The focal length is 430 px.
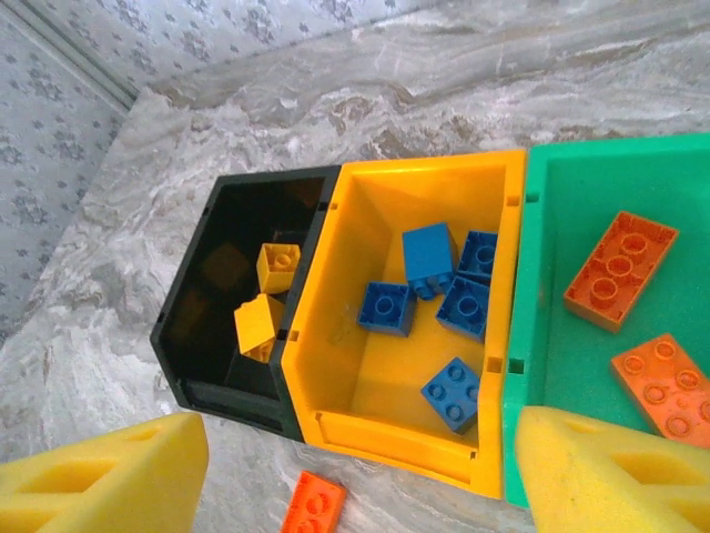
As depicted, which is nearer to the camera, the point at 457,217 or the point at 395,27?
the point at 457,217

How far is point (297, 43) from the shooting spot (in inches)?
21.43

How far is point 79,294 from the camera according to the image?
1.694 ft

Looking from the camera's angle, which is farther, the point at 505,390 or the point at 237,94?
the point at 237,94

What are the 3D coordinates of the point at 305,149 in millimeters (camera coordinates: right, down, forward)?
(-53, -121, 447)

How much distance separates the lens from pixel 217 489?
321mm

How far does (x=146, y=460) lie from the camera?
70 mm

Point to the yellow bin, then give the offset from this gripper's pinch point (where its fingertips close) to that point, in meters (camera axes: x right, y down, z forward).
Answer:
(367, 211), offset (0.007, -0.075, 0.213)

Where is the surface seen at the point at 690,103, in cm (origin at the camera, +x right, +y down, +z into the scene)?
(22.6, -11.0, 29.1)

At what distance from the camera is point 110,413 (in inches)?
15.96

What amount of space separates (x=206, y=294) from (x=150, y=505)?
0.283 metres

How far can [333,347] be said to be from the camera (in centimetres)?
27.6

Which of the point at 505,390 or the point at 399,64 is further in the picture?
the point at 399,64

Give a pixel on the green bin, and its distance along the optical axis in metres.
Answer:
[555,188], 0.247 metres

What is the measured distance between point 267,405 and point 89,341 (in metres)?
0.298

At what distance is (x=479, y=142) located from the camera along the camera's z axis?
353 mm

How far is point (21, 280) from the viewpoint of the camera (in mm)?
604

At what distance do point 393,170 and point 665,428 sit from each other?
7.81 inches

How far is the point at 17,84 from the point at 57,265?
26.2 centimetres

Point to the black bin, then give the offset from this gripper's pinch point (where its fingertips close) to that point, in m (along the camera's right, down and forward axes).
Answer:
[188,333], offset (-0.128, 0.015, 0.233)
